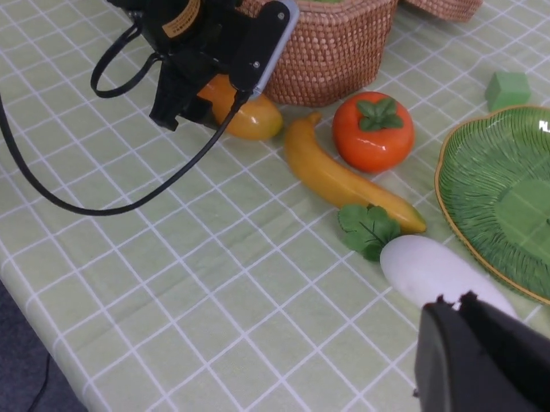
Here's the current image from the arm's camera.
Is pixel (436, 65) or is pixel (417, 263) the farther one from the camera?

Pixel (436, 65).

How far into the scene is pixel (372, 177), counting from the camera?

Approximately 561 millimetres.

Pixel (372, 177) and pixel (43, 384): distance?

Approximately 1012 millimetres.

Is pixel (43, 384) nearer the camera than pixel (295, 55), or is it the reverse?

Pixel (295, 55).

Find the distance between pixel (268, 112) and the camera.

Approximately 556 millimetres.

How far from the camera would you say pixel (239, 280) is?

Approximately 473 millimetres.

Please determine how far apart pixel (436, 65) and pixel (239, 280) are.

Approximately 405 millimetres.

Next, the distance between pixel (268, 112) and pixel (417, 263).

Approximately 226 millimetres.

